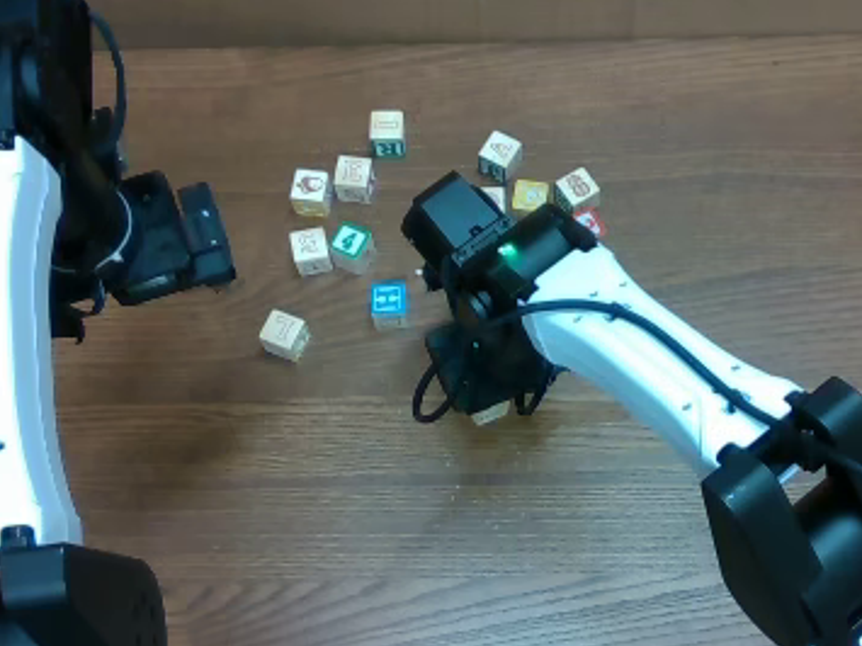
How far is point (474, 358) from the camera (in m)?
0.810
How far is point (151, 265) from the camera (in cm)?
64.5
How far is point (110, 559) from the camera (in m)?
0.482
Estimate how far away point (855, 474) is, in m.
0.546
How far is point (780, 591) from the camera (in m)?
0.542
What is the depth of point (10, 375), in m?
0.455
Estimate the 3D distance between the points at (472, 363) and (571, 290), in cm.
20.1
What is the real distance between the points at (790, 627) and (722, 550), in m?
0.051
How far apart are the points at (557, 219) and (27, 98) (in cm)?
30.1
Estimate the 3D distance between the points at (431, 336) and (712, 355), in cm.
30.7
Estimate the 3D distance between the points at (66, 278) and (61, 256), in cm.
3.3
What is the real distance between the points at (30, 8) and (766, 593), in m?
0.469
